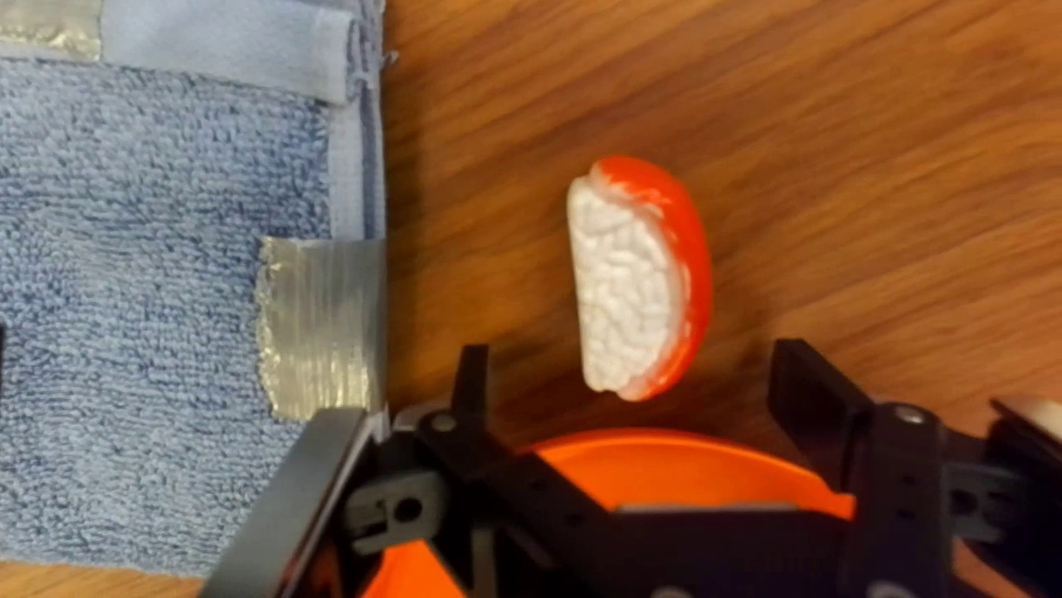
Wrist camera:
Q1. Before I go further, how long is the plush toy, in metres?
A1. 0.057 m

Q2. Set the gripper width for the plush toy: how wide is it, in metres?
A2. 0.032 m

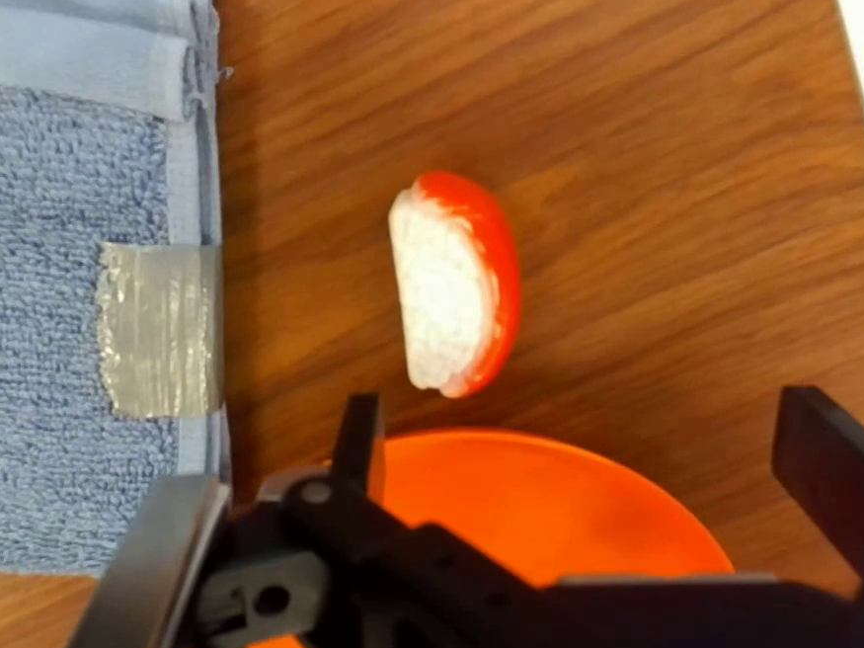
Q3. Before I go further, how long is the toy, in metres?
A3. 0.057 m

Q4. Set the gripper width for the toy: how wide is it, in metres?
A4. 0.031 m

